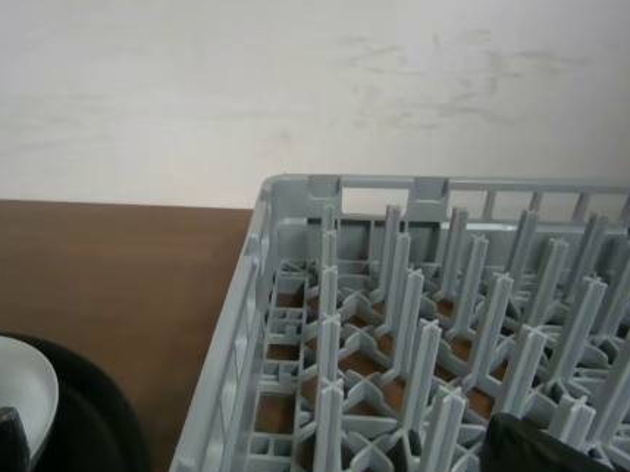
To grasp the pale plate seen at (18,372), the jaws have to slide left.
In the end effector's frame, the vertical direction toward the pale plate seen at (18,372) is down.
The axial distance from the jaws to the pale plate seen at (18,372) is 21 centimetres.
